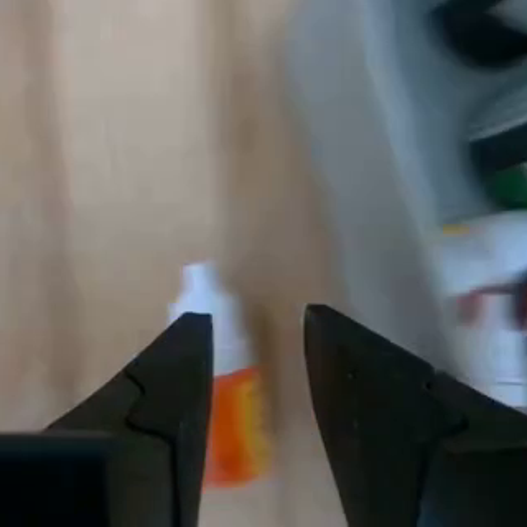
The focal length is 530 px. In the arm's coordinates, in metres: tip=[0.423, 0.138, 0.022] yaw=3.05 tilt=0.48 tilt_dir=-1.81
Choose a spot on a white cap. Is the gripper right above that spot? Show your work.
White cap: at (203, 297)
Going straight down, the gripper lands at: (243, 317)
Error right in the image ~ -0.011 m
Error up in the image ~ 0.005 m
Image right, in the arm's axes = (cos(yaw), sin(yaw)) = (cos(3.05), sin(3.05)) = (-0.996, 0.091)
Image up, in the arm's axes = (-sin(yaw), cos(yaw)) = (-0.091, -0.996)
Move = error right * image right + error up * image up = -0.011 * (-0.996, 0.091) + 0.005 * (-0.091, -0.996) = (0.011, -0.006) m
New position = tip + move = (0.423, 0.138) + (0.011, -0.006) = (0.434, 0.132) m
Length of the move = sqrt(0.011**2 + (-0.006)**2) = 0.013 m
Lined up (within 0.02 m)? 0.013 < 0.02, so yes
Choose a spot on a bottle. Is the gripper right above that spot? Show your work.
Bottle: at (241, 447)
Going straight down, the gripper lands at: (243, 317)
Error right in the image ~ -0.001 m
Error up in the image ~ -0.031 m
Image right, in the arm's axes = (cos(yaw), sin(yaw)) = (cos(3.05), sin(3.05)) = (-0.996, 0.091)
Image up, in the arm's axes = (-sin(yaw), cos(yaw)) = (-0.091, -0.996)
Move = error right * image right + error up * image up = -0.001 * (-0.996, 0.091) + (-0.031) * (-0.091, -0.996) = (0.004, 0.031) m
New position = tip + move = (0.423, 0.138) + (0.004, 0.031) = (0.427, 0.169) m
Length of the move = sqrt(0.004**2 + 0.031**2) = 0.031 m
Lined up (within 0.02 m)? 0.031 >= 0.02, so no
